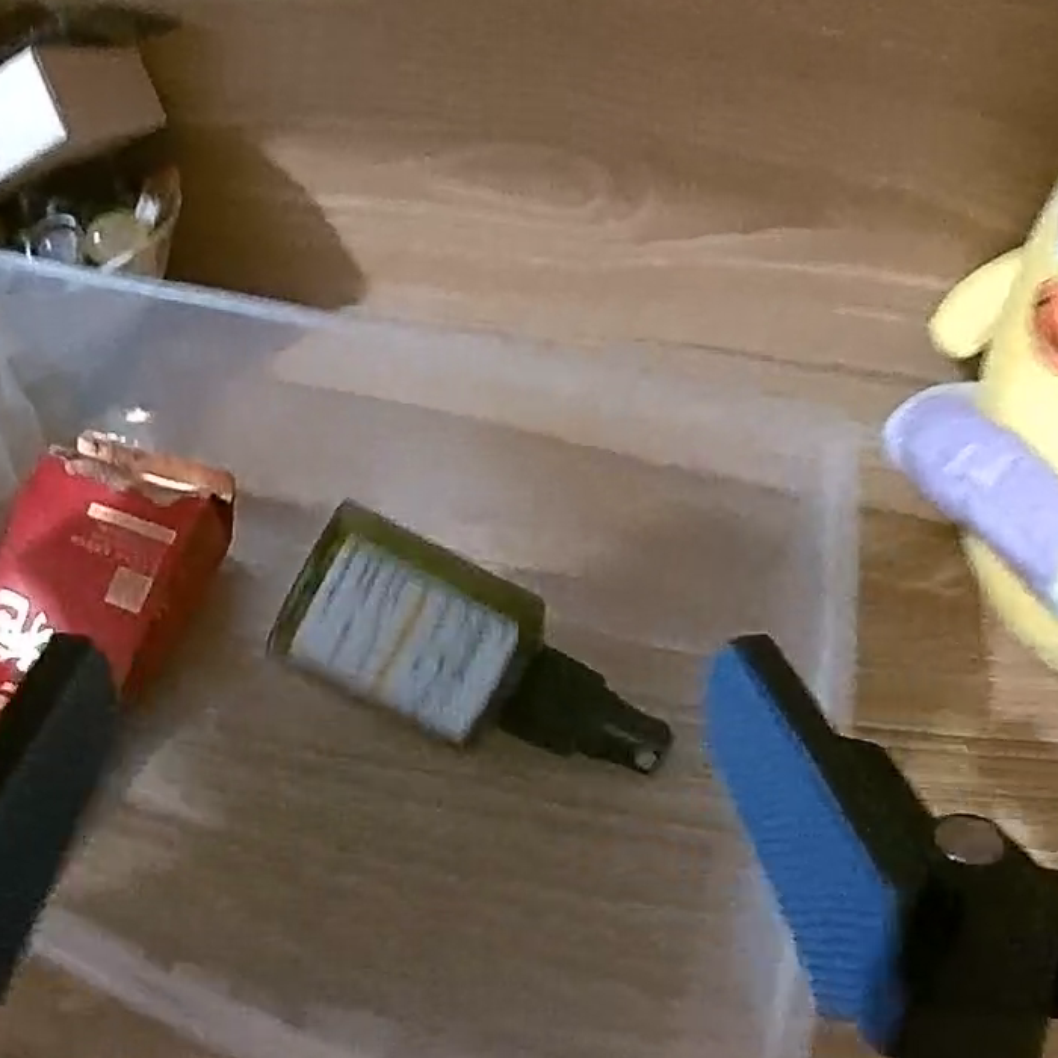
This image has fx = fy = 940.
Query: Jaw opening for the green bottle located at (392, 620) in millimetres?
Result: I'd put it at 39 millimeters.
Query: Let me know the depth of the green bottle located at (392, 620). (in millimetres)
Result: 205 millimeters, roughly.
